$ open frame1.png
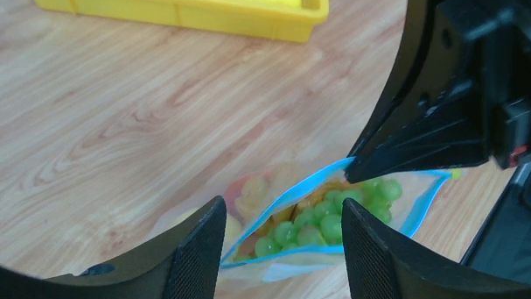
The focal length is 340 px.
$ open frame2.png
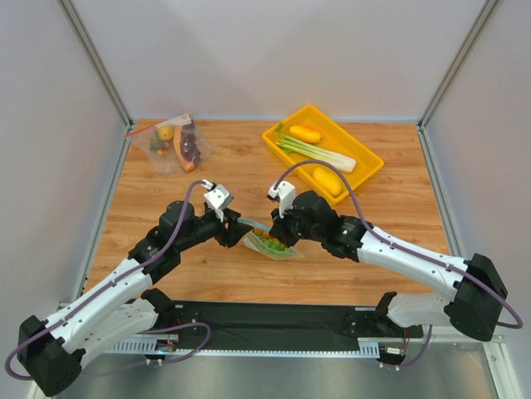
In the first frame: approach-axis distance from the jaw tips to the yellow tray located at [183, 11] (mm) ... 324
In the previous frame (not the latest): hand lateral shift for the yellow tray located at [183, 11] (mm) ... left 125
